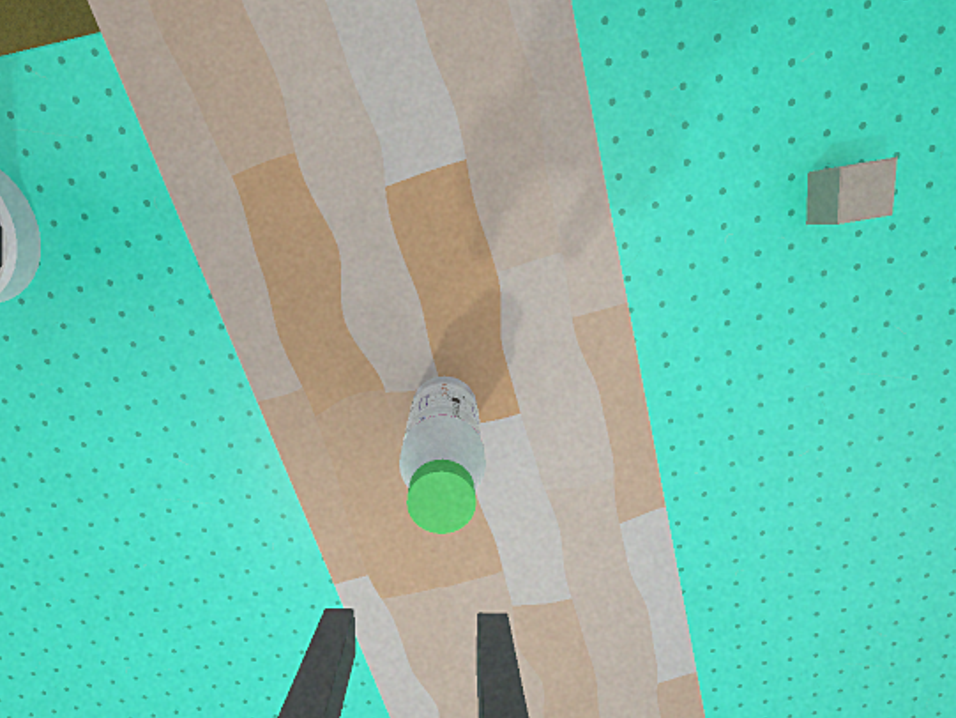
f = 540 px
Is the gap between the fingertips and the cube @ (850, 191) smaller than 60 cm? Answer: yep
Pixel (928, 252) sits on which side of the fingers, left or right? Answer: right
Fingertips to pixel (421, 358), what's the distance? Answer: ~21.5 cm
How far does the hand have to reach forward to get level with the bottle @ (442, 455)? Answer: ~9.8 cm
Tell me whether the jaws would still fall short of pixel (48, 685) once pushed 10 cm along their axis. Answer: yep
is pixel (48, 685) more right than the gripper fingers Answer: nope
